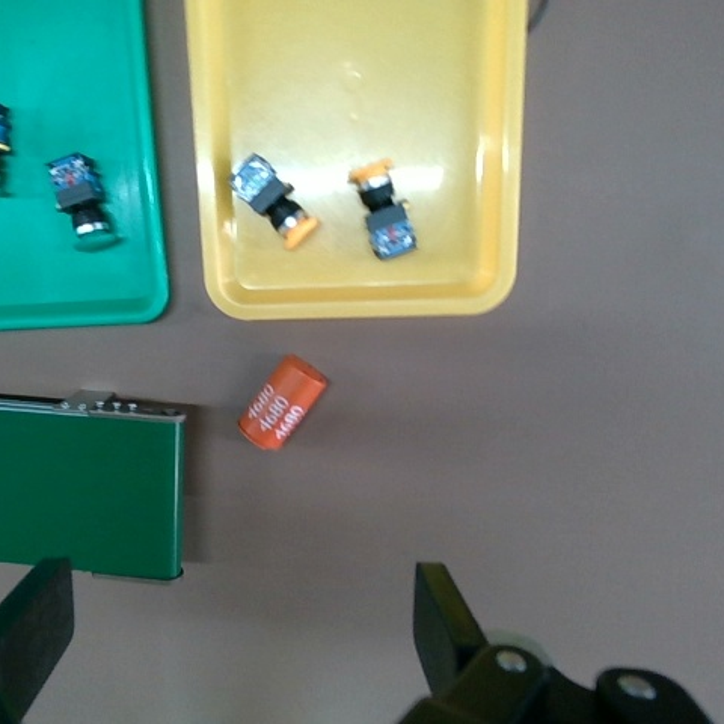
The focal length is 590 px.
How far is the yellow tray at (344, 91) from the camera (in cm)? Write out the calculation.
True size ≈ 26.7 cm
Edges: (196, 160), (521, 160)
Size in pixels = 521 − 196 = 325 px
Distance from the camera = focal length × true size / size in pixels = 590 × 26.7 / 325 = 48.5 cm
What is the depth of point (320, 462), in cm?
56.0
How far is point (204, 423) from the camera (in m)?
0.562
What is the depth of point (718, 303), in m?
0.500
